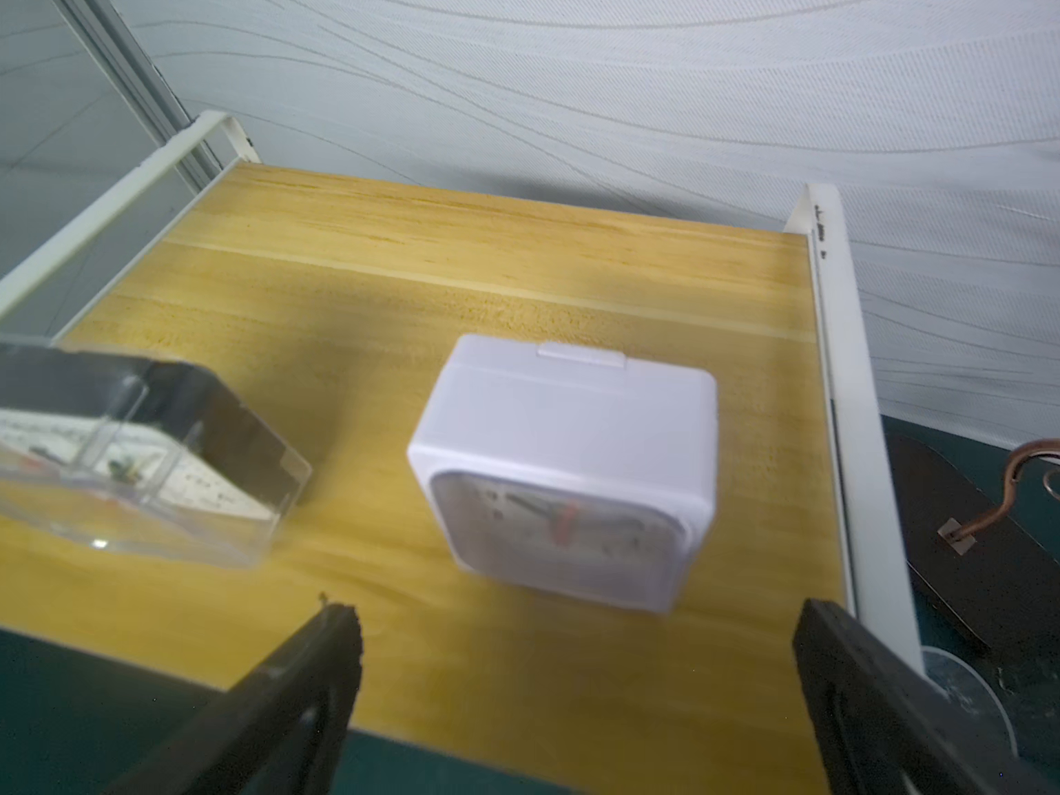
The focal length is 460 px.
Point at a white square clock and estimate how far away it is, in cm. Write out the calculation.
Pixel: (564, 446)
Opposite edges: (414, 435), (715, 500)
Span in pixels = sqrt((715 - 414)^2 + (500 - 435)^2) = 308 px
Physical span: about 5.8 cm
Depth = focal length * physical span / span in pixels = 460 * 5.8 / 308 = 8.7 cm
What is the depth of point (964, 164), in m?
0.331
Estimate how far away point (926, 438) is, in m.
0.534
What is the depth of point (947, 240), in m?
0.378
